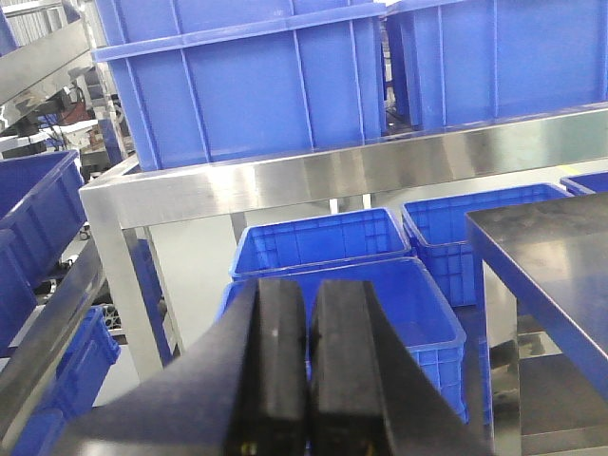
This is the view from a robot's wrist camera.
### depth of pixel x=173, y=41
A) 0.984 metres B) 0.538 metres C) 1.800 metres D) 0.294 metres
B

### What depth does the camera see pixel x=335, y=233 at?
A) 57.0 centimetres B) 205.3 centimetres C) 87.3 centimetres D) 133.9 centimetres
D

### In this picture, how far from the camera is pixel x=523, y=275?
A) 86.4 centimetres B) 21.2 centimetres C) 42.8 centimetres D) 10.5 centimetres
C

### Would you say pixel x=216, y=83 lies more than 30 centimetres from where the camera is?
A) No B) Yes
B

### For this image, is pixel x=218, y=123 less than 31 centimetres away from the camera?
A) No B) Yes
A

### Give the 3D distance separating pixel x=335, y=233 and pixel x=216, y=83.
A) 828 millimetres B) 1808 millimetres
A

